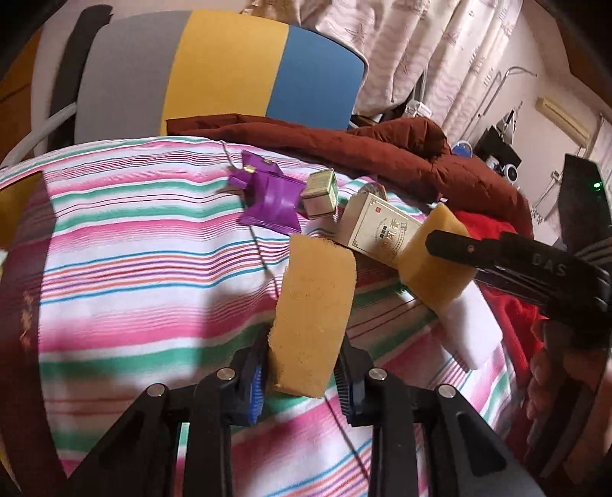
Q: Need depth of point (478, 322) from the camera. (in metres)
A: 0.184
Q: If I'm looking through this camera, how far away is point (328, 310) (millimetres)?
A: 91
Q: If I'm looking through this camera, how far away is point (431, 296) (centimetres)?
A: 16.5
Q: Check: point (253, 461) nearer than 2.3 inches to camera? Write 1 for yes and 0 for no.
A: 0
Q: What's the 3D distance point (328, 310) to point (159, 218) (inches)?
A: 6.7
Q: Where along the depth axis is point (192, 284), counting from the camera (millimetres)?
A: 154
